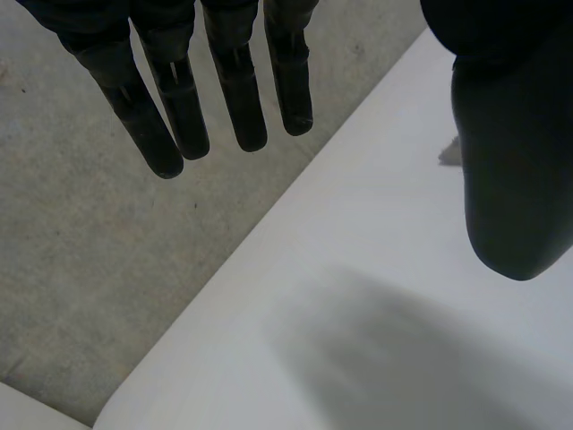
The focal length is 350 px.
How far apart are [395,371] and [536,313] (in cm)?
9.0

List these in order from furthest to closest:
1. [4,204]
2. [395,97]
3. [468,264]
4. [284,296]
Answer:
[395,97] > [4,204] > [284,296] > [468,264]

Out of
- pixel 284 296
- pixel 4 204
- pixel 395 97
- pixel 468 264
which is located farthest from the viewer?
pixel 395 97

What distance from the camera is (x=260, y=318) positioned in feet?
1.28

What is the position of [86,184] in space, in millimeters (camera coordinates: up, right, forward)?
(48, -294, 510)

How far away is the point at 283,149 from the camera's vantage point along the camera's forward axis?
62.4cm

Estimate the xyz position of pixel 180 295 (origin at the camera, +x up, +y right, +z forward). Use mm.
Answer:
(-127, -175, 575)

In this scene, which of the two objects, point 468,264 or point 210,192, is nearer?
point 468,264

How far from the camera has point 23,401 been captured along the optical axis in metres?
0.48

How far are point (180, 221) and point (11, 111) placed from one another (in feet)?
0.88

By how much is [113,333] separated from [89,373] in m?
0.07

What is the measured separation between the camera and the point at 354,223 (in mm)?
388

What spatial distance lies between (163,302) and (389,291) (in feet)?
1.34

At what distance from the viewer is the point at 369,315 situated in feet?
0.91

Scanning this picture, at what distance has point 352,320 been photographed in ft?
0.94

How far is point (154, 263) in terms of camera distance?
0.56 meters

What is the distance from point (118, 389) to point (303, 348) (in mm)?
395

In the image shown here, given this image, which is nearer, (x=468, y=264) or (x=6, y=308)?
(x=468, y=264)

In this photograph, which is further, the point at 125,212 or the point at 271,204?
the point at 271,204

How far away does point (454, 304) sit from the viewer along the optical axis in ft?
0.75

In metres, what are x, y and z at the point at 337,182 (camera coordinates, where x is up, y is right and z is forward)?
(0.051, 0.071, 0.500)

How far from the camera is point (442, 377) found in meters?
0.20

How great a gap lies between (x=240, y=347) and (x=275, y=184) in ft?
1.04
